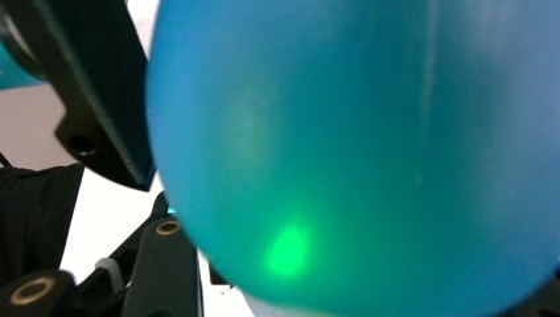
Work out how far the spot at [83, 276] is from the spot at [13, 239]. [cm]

approx. 19.4cm

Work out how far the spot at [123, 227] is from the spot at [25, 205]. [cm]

approx. 20.3cm

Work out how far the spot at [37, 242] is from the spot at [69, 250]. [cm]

approx. 16.1cm

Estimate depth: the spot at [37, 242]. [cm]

approx. 32.7cm

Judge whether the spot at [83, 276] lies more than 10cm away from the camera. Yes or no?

yes

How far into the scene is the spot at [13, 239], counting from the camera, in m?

approx. 0.324m

